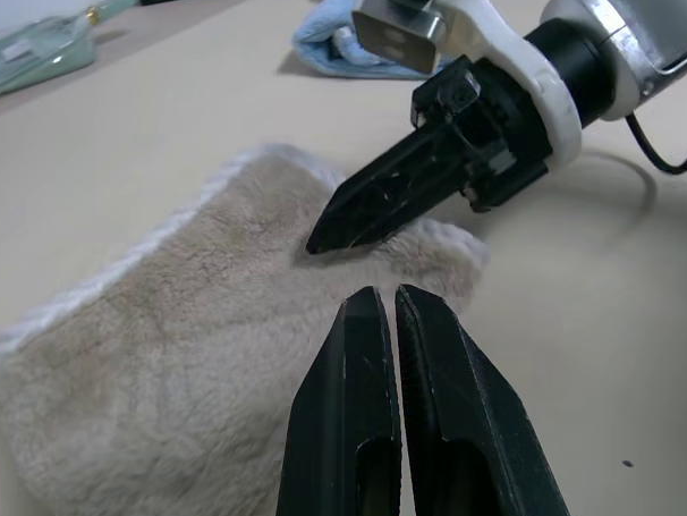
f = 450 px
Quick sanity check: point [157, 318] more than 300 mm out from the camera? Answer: no
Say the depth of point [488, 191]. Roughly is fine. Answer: 180 mm
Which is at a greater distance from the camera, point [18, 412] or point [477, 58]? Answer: point [477, 58]
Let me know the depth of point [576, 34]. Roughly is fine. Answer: 169 mm
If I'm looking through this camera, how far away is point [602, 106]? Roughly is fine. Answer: 176 mm
